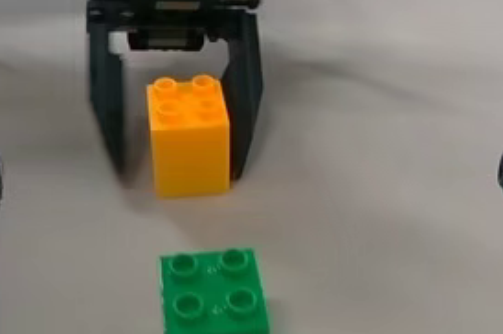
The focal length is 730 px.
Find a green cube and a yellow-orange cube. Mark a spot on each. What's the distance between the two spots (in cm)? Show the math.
Green cube: pixel (212, 292), depth ≈ 20.4 cm
Yellow-orange cube: pixel (186, 111), depth ≈ 27.7 cm
Difference across the image ≈ 5.0 cm
Depth difference = 27.7 - 20.4 = 7.3 cm
Distance = √(difference across the image² + depth difference²) = √(5.0² + 7.3²) = 8.8 cm
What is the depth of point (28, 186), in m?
0.303
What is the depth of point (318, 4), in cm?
41.4
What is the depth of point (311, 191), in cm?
29.6
